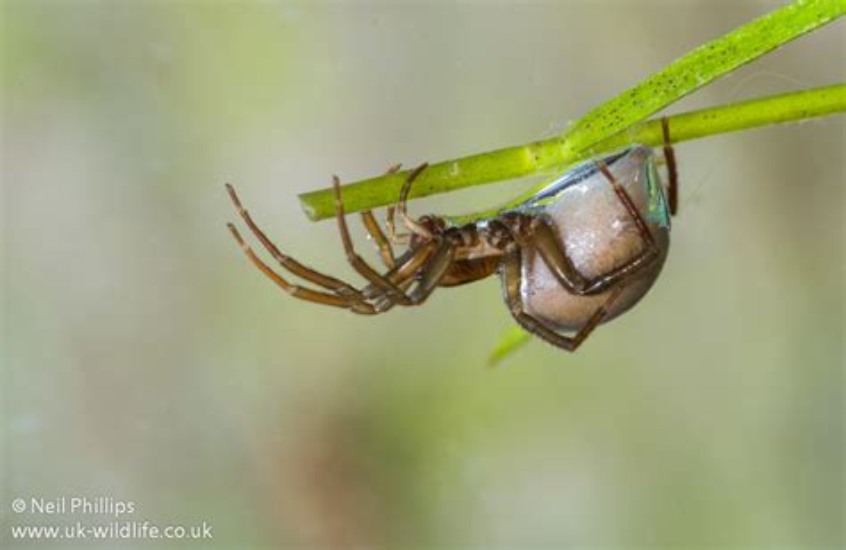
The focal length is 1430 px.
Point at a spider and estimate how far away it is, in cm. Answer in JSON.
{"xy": [520, 243], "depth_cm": 6.1}
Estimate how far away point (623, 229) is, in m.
0.058
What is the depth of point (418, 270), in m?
0.062
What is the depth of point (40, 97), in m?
0.081
